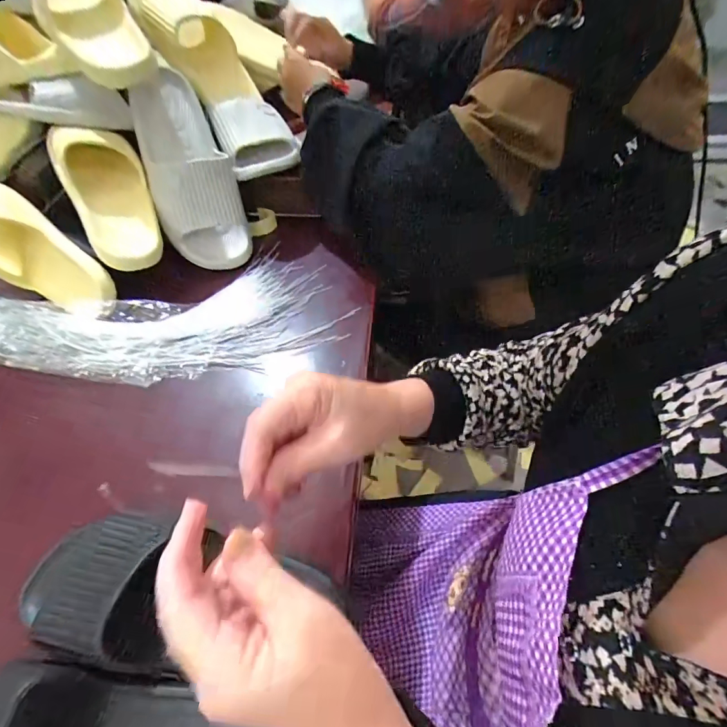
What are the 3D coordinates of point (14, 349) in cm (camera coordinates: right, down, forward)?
(-42.8, -1.7, 50.8)

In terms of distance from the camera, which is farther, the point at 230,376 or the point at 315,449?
the point at 230,376

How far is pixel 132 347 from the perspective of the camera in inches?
20.24

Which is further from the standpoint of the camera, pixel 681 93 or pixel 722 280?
pixel 681 93

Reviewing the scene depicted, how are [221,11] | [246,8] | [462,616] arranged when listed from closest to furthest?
[462,616], [221,11], [246,8]

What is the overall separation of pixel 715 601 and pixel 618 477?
0.228 ft

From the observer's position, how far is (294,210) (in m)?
0.70

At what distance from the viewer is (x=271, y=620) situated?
0.19 metres

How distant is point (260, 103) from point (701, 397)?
2.240 ft

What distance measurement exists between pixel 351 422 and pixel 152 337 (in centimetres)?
37.3

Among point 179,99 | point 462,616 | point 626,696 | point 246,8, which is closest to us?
point 626,696

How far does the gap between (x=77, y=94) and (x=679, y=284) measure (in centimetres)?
70.0

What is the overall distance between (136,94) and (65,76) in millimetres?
83

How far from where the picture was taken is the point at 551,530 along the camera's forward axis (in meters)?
0.26

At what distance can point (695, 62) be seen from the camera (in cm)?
51.3

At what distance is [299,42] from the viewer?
73.7 cm

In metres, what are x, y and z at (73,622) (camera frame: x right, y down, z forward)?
(-0.252, 0.226, 0.360)

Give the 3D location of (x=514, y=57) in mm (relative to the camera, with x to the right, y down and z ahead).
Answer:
(184, -374, 505)

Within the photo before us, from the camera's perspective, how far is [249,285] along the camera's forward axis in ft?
1.85

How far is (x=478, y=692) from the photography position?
37.3 cm

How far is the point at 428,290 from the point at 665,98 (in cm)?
38.7

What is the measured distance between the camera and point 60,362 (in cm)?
49.2

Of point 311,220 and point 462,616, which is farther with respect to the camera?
point 311,220
